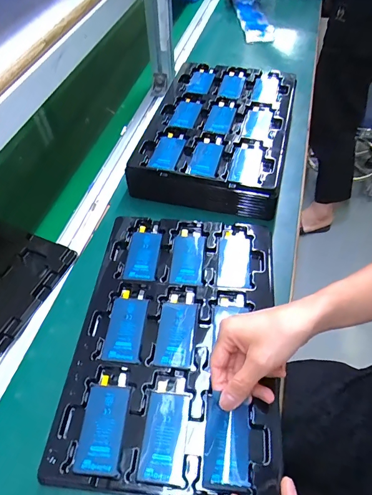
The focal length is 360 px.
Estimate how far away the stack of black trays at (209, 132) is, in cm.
63.1
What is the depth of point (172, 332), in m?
0.429
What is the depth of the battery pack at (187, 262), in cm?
49.7
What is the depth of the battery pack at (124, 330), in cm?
43.7
